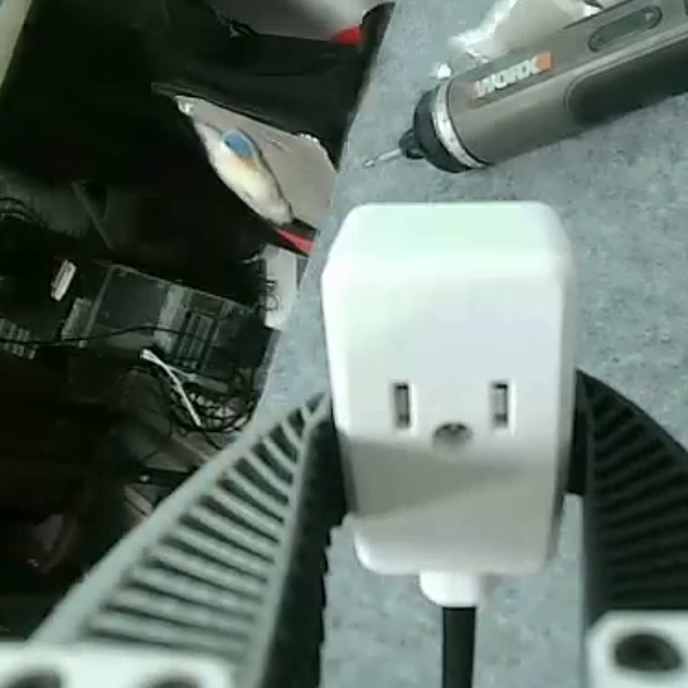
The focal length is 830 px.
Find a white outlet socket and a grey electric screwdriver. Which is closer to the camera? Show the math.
White outlet socket: at (449, 372), depth ≈ 10.3 cm
Grey electric screwdriver: at (652, 37), depth ≈ 27.2 cm
Comparison: 10.3 < 27.2
Closer: white outlet socket
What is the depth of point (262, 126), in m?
0.834
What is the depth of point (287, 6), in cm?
124.5
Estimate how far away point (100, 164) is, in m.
1.425
